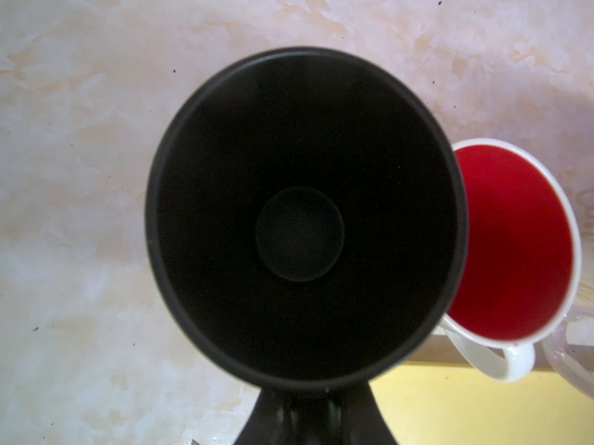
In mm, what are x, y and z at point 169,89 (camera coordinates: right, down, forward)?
(-93, -92, 185)

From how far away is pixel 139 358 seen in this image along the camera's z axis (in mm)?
164

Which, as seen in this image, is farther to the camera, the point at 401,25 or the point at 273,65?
the point at 401,25

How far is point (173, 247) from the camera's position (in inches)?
2.78

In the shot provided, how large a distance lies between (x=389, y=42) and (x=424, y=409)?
265 millimetres

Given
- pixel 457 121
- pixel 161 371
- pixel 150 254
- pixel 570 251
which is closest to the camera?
pixel 150 254

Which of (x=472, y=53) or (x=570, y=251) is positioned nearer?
(x=570, y=251)

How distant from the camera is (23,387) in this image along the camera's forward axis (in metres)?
0.16

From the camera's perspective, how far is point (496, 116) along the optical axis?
20.1cm

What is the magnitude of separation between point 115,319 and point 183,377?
5.5 cm

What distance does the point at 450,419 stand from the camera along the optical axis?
0.551 ft

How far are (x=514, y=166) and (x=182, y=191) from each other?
0.14 metres

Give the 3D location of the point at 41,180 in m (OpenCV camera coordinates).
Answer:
(-0.166, -0.026, 0.173)

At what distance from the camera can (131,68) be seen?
18.5cm

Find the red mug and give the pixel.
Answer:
(510, 243)

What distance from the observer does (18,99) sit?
17.8 centimetres

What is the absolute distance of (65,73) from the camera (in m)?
0.18

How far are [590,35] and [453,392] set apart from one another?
0.34m
